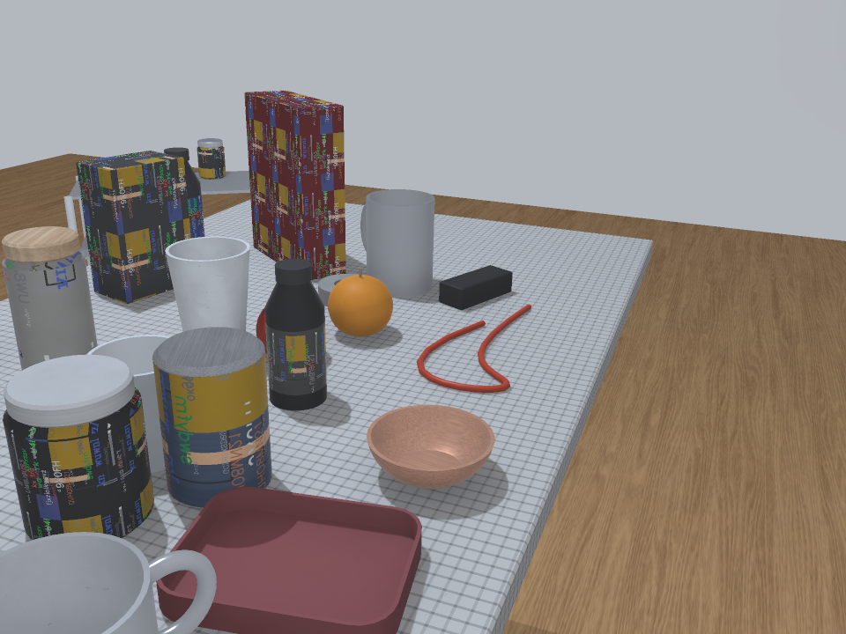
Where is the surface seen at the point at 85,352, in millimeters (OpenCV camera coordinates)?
(-285, 30, 684)

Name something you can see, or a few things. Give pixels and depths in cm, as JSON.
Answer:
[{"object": "bowl", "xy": [430, 445], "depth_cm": 63.3}, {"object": "tray", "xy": [299, 563], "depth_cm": 50.5}]

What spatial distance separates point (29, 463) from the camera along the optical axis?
487 mm

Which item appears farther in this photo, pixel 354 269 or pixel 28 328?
pixel 354 269

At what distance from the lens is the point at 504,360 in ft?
2.606

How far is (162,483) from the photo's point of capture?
0.587m

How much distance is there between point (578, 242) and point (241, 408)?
742 millimetres

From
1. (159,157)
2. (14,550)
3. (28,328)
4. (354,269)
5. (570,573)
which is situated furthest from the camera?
(570,573)

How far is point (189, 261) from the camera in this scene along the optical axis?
2.350ft

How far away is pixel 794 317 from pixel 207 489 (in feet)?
11.212

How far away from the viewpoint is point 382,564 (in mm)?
506

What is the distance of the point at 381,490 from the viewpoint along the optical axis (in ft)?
1.920

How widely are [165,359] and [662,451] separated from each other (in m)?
2.149

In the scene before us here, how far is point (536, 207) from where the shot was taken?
16.844ft

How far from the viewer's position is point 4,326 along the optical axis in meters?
0.845

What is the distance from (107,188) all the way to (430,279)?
37.3 centimetres

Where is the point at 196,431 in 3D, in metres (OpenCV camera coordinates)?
(-0.148, 0.076, 0.531)

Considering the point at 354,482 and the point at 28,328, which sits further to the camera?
the point at 28,328
